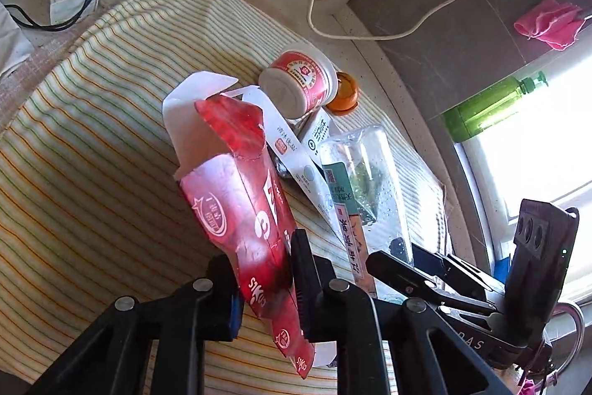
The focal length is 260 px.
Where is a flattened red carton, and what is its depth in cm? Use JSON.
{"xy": [243, 208], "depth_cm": 8.2}
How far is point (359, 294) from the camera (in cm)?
7.2
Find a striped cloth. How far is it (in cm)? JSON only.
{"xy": [60, 179], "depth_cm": 12.7}
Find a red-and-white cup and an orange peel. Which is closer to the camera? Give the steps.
Red-and-white cup: pixel (301, 79), depth ≈ 20.9 cm
Orange peel: pixel (345, 98), depth ≈ 28.6 cm
Compare the depths: 20.9 < 28.6
Closer to the camera: red-and-white cup
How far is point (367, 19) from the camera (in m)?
0.466
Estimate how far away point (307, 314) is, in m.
0.071
